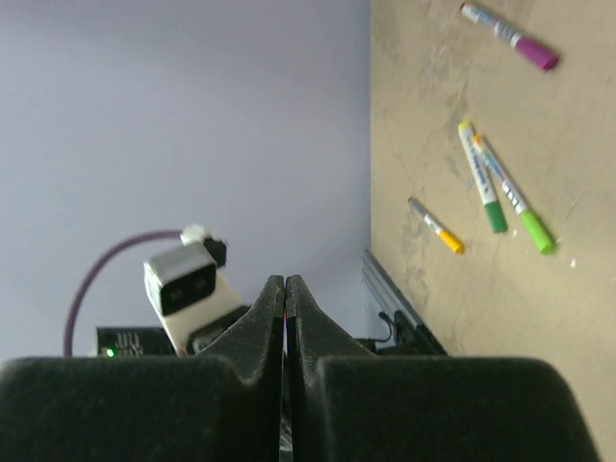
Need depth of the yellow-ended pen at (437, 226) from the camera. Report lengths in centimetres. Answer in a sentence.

Looking through the camera, the yellow-ended pen at (437, 226) is about 53.8 cm away.

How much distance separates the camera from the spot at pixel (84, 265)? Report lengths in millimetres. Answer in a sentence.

Looking through the camera, the spot at pixel (84, 265) is about 784 mm away.

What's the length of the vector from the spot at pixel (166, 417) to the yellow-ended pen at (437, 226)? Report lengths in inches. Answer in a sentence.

A straight line from the spot at pixel (166, 417) to the yellow-ended pen at (437, 226) would be 21.1 in long.

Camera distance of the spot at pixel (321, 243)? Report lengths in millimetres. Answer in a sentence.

The spot at pixel (321, 243) lies at roughly 860 mm from the camera.

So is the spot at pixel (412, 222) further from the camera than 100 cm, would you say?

No.

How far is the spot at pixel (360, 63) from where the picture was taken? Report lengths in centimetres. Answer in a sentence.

The spot at pixel (360, 63) appears at a camera distance of 73.3 cm.

